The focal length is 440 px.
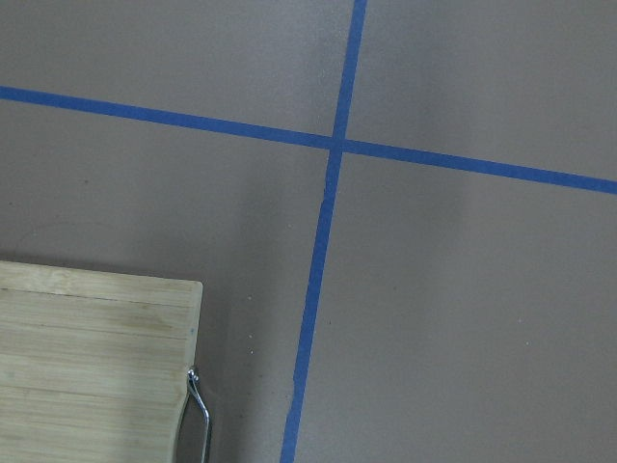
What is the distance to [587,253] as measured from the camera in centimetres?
35.4

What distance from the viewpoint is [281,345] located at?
34.2 centimetres

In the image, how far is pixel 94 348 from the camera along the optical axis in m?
0.322

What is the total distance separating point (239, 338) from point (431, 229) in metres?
0.172

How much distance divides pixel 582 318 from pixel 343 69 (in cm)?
27.5

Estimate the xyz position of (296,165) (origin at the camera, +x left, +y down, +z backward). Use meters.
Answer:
(0.010, -0.051, -0.353)

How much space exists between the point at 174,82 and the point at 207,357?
0.715ft

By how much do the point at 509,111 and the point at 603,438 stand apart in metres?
0.267

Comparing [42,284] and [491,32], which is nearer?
[42,284]

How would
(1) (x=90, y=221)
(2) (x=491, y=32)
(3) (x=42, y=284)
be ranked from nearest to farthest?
1. (3) (x=42, y=284)
2. (1) (x=90, y=221)
3. (2) (x=491, y=32)

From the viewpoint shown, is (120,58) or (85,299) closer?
(85,299)

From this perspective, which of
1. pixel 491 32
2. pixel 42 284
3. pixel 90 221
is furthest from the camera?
pixel 491 32

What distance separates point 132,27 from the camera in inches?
14.13

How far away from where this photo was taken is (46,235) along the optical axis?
1.125ft

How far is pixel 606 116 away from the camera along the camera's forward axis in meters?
0.364

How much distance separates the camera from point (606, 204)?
35.8 cm

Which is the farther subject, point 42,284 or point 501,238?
point 501,238

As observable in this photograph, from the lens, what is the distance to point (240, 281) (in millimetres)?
345

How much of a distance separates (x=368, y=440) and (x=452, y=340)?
100mm

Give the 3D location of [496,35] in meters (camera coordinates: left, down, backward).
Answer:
(-0.156, -0.161, -0.367)

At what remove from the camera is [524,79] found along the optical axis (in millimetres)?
364

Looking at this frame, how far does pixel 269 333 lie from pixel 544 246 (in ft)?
0.747

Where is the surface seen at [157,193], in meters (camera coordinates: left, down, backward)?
(0.118, -0.029, -0.348)
